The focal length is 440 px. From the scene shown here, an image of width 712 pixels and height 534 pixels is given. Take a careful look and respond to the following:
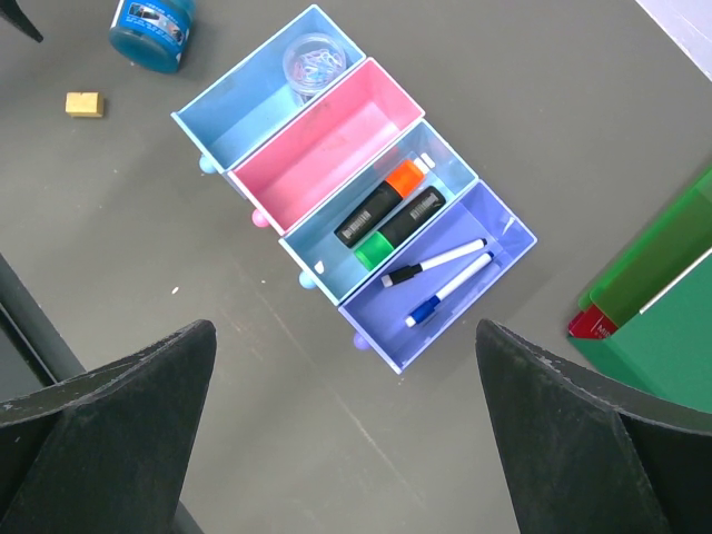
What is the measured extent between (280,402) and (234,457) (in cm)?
7.0

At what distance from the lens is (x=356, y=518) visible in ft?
1.367

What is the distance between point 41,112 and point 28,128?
2.2 cm

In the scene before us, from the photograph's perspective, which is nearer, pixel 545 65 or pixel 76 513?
pixel 76 513

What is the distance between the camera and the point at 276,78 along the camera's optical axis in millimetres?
439

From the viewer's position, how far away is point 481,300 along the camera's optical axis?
43.9cm

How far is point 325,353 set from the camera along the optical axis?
433 millimetres

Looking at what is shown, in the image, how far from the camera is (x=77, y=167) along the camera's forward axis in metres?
0.453

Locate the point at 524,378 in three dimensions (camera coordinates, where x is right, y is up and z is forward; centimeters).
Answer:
(4.2, -2.7, 10.9)

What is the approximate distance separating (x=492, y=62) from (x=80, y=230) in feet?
1.538

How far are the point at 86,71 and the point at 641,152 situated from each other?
599 mm

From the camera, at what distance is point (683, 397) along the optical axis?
352 millimetres

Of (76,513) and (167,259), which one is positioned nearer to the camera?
(76,513)

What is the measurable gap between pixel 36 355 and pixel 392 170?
40.6 centimetres

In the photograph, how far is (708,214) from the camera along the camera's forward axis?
0.437 metres

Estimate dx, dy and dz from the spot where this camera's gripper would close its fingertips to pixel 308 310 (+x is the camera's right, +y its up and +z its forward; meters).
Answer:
(-0.043, -0.020, 0.288)

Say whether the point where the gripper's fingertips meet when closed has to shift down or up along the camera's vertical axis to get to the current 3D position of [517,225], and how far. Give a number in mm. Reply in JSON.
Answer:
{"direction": "up", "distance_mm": 60}

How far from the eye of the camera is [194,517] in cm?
41.7

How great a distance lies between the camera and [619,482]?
0.071 metres

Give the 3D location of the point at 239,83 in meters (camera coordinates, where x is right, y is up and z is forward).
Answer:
(-0.109, 0.176, 0.408)

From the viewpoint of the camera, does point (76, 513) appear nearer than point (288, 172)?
Yes

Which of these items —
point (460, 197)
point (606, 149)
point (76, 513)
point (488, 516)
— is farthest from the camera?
point (606, 149)

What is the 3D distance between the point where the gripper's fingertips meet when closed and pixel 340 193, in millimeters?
248

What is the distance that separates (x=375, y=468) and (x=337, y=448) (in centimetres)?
4.1

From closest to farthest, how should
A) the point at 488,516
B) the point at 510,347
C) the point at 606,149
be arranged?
the point at 510,347 < the point at 488,516 < the point at 606,149

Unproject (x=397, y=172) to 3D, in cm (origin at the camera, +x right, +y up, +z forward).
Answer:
(4.2, 9.7, 43.4)

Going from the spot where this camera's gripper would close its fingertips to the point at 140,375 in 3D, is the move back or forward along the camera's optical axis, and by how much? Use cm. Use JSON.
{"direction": "back", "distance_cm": 5.3}
